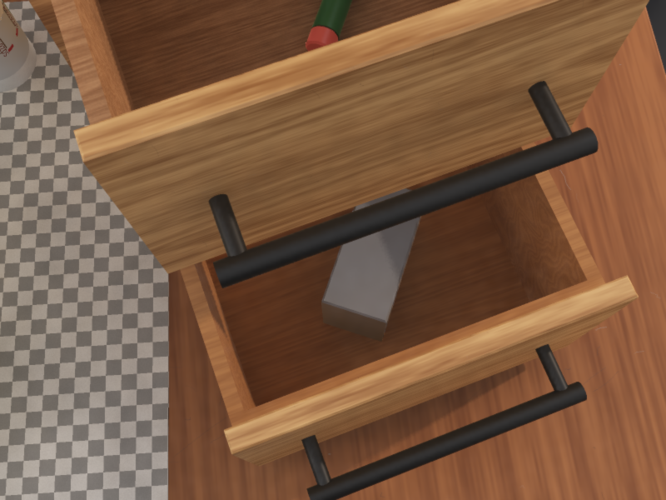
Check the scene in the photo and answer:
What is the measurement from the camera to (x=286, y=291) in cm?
51.7

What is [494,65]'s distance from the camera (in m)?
0.293

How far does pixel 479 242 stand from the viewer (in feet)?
1.727

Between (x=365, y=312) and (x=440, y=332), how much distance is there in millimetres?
77

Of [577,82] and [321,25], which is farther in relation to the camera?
[321,25]

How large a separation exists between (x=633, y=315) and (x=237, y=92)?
14.63 inches

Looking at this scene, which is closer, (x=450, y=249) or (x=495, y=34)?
(x=495, y=34)

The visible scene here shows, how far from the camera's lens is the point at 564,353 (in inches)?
20.50

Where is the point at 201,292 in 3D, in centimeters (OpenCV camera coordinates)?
(-6.9, 2.2, 41.1)

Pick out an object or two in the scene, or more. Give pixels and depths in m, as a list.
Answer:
- block (369, 277): 0.459 m

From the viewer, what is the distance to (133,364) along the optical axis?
520 mm

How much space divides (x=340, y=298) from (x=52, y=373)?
20.7 cm

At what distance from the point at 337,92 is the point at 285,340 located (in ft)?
0.875

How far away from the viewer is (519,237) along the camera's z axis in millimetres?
490

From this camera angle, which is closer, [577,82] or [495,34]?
[495,34]

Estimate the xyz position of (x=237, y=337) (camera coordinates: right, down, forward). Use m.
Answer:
(-0.062, 0.057, 0.508)

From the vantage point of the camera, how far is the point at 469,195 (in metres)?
0.310

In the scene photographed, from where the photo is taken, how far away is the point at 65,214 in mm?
552
